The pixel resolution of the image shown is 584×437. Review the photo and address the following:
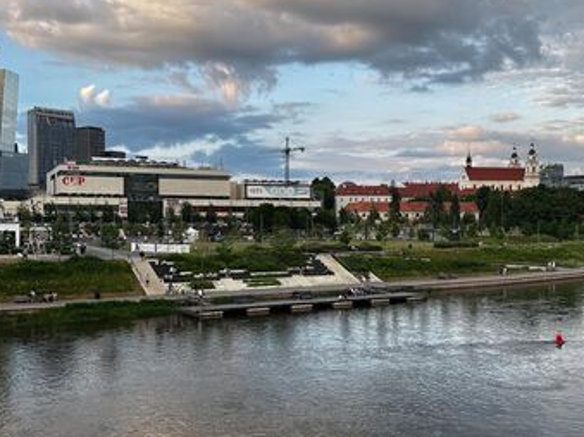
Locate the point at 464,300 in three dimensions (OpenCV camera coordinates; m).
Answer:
(16.19, 7.71, 75.75)

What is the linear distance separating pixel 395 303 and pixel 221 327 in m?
20.8

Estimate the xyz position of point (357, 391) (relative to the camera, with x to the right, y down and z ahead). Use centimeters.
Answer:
(314, 830, 3852)

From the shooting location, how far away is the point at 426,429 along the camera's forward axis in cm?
3157

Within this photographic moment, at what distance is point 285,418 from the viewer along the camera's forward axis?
33434 millimetres

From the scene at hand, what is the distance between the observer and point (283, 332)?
57653 millimetres

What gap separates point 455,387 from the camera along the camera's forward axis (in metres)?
38.9

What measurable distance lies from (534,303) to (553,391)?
3668 cm

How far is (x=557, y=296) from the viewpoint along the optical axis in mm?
79264

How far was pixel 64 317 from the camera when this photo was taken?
61.0 meters

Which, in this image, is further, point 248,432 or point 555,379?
point 555,379

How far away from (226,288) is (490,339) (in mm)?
29932

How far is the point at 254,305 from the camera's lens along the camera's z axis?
221 ft

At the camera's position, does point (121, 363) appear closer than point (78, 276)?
Yes

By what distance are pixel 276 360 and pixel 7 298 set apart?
30.1 metres

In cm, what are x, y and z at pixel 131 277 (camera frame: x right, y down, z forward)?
(-1480, 552, 7429)

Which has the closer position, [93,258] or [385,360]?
[385,360]

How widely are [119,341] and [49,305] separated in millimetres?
13310

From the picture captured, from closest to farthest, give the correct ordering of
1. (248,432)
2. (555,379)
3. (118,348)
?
(248,432), (555,379), (118,348)

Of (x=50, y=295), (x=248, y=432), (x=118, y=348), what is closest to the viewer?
(x=248, y=432)

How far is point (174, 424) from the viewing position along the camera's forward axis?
32.7 metres

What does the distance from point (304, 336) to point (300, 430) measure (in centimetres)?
2461

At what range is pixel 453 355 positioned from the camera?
1880 inches
